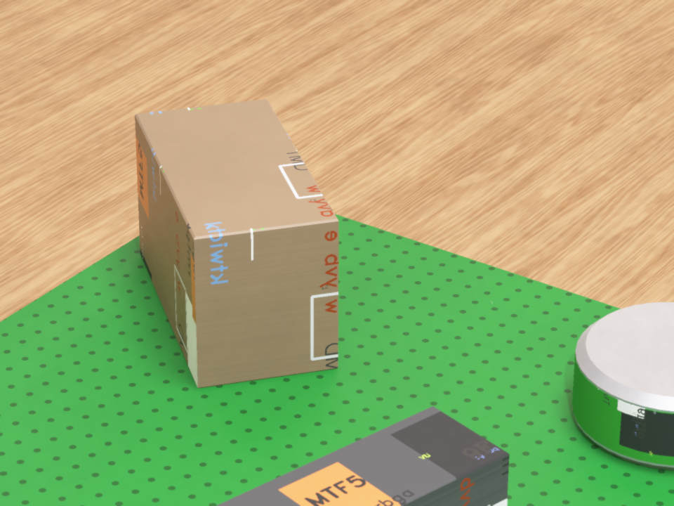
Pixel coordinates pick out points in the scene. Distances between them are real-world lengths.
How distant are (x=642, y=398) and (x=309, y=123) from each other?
175.6 centimetres

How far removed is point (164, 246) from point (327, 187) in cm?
150.3

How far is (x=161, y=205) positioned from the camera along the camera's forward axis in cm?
109.3

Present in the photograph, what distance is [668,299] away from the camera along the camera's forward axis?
2397 mm

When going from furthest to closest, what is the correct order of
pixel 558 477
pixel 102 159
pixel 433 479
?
1. pixel 102 159
2. pixel 558 477
3. pixel 433 479

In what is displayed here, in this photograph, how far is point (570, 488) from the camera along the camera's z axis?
0.998 metres

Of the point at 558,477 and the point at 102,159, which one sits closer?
the point at 558,477

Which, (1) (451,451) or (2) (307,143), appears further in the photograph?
(2) (307,143)

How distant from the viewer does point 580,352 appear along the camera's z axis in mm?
1028

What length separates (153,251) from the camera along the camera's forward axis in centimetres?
112.9

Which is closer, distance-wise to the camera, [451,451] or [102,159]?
[451,451]

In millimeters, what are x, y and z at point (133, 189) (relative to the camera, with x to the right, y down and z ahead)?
(-213, -67, 2593)

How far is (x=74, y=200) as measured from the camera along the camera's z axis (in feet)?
8.434

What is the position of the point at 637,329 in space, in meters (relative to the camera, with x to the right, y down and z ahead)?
(0.126, 0.032, 1.040)

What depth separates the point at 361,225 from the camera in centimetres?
119.3

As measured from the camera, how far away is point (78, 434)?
103.1cm

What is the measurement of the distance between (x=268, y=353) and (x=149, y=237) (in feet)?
0.342

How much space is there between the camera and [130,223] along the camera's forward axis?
252.8 cm

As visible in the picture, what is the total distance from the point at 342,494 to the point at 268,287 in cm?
15.0

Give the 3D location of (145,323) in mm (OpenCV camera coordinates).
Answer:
(-86, 32, 1111)

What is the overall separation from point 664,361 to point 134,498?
0.224 m

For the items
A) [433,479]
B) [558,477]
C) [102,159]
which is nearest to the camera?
[433,479]

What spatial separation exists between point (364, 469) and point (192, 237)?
147mm
